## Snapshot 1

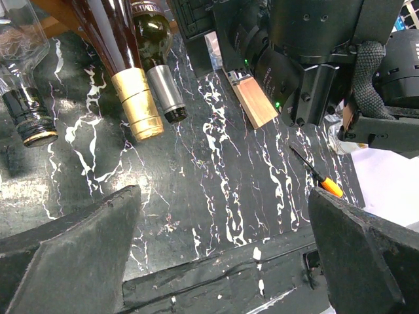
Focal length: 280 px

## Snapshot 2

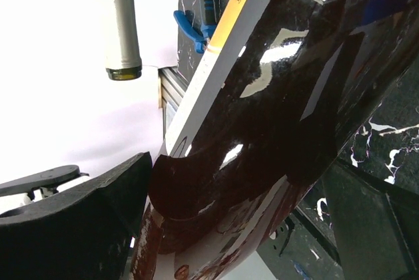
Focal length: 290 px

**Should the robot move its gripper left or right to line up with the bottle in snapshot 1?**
left

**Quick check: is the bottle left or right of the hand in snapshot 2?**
right

